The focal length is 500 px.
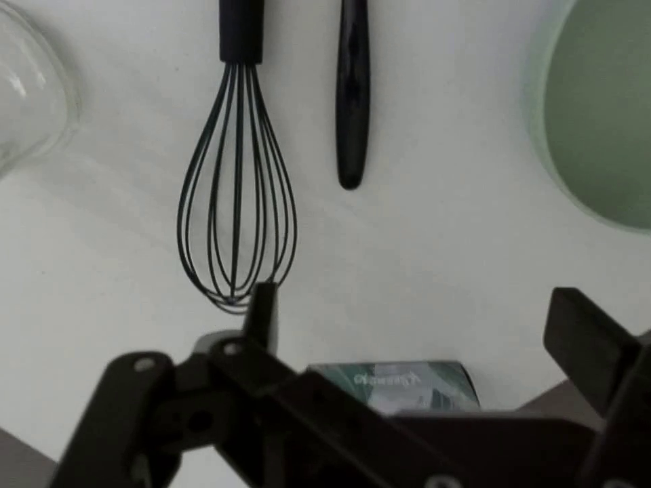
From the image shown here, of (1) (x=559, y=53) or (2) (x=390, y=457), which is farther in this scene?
(1) (x=559, y=53)

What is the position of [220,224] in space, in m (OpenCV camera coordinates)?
(-0.065, -0.012, 0.307)

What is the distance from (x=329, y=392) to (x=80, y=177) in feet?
0.834

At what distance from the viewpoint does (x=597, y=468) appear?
73mm

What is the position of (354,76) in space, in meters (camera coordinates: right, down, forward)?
(0.015, -0.087, 0.259)

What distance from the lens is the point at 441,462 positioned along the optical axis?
73 millimetres

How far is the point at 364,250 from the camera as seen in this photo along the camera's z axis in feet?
1.053

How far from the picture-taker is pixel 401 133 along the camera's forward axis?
28.7 cm

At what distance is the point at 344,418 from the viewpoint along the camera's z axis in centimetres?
8.5

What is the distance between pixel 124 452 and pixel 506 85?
0.267 metres

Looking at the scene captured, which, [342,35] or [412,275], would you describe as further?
[412,275]

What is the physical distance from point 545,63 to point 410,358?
9.00 inches

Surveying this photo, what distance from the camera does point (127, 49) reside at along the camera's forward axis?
0.855ft

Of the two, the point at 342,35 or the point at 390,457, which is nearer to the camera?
the point at 390,457

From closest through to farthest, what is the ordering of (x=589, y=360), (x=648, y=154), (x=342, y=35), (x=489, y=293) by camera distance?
1. (x=589, y=360)
2. (x=342, y=35)
3. (x=648, y=154)
4. (x=489, y=293)

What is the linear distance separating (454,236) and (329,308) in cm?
9.6

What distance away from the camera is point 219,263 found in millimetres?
317

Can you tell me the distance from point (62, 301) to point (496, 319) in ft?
0.972

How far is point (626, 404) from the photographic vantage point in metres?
0.091

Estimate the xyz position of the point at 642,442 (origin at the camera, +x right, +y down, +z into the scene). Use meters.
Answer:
(0.051, 0.032, 0.080)

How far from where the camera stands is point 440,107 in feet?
0.923

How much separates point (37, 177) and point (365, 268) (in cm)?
20.5

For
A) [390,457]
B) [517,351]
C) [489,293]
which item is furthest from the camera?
[517,351]
